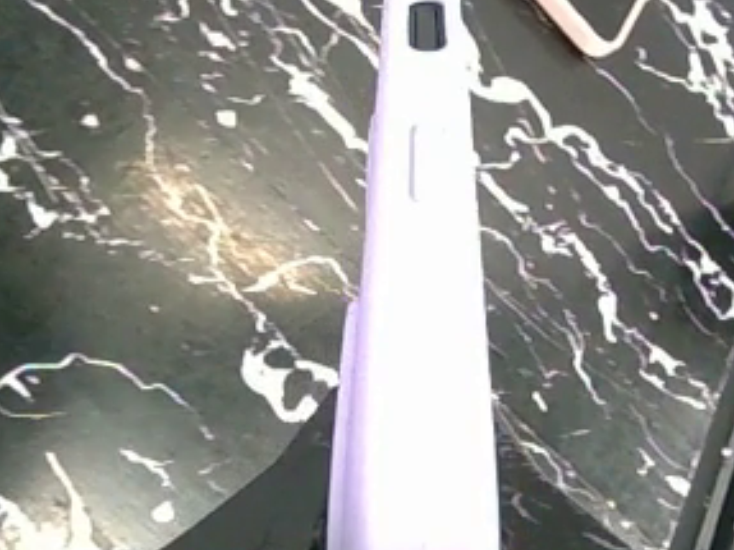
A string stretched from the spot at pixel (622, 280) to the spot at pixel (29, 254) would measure 25.9 cm.
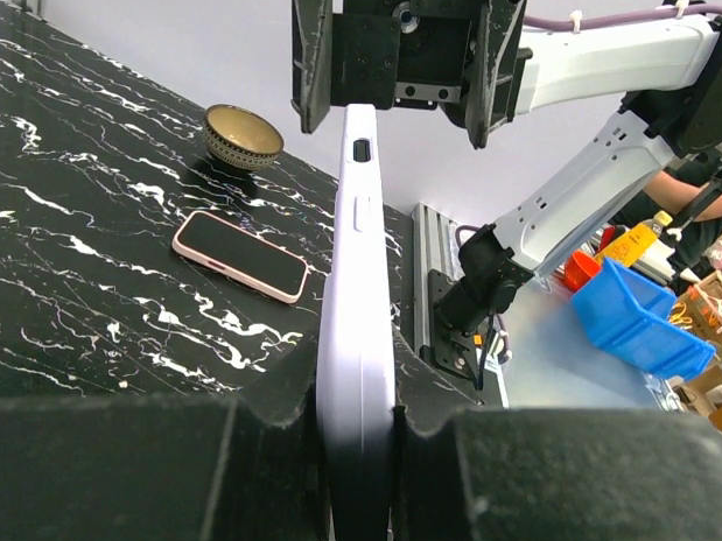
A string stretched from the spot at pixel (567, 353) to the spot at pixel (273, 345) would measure 53.8 cm.
